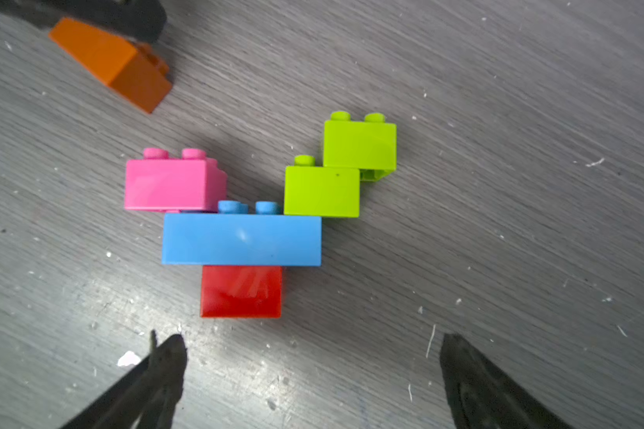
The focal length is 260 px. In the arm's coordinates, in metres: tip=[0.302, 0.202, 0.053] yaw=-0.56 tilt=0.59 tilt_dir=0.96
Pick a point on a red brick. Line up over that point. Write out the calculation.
Red brick: at (241, 291)
Going straight down, the gripper lands at: (324, 313)
Error right in the image ≈ -0.034 m
Error up in the image ≈ 0.016 m
Image right, in the arm's axes = (cos(yaw), sin(yaw)) = (cos(-0.56), sin(-0.56)) = (0.847, -0.531)
Image up, in the arm's axes = (-sin(yaw), cos(yaw)) = (0.531, 0.847)
Move = error right * image right + error up * image up = -0.034 * (0.847, -0.531) + 0.016 * (0.531, 0.847) = (-0.020, 0.032) m
Target = tip + move = (0.302, 0.202) + (-0.020, 0.032) = (0.282, 0.234) m
Length of the move = sqrt((-0.020)^2 + 0.032^2) = 0.038 m
Lined up before the move (within 0.02 m)? 0.038 >= 0.02, so no
